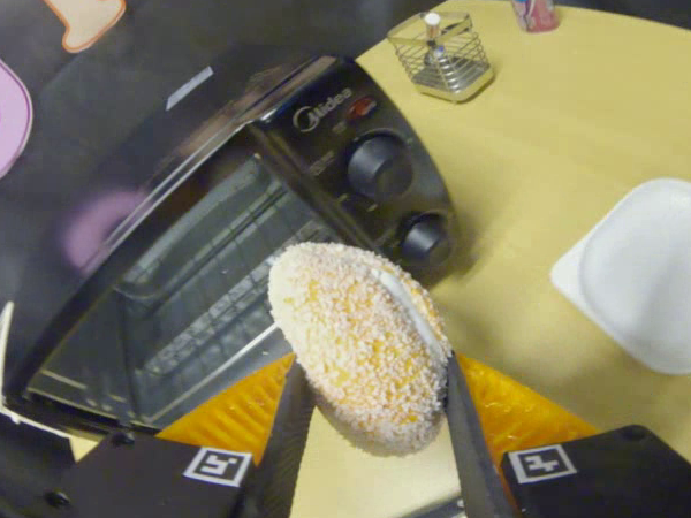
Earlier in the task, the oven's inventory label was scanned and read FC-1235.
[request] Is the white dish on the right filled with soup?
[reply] No, the white dish has no soup in it.
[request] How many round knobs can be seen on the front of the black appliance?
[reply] There are two round knobs on it.
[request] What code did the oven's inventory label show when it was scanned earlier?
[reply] The label's code was FC-1235.
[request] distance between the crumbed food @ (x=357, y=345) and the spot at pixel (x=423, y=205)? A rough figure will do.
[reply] 113 mm
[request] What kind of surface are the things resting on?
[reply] They are on a yellow tabletop.
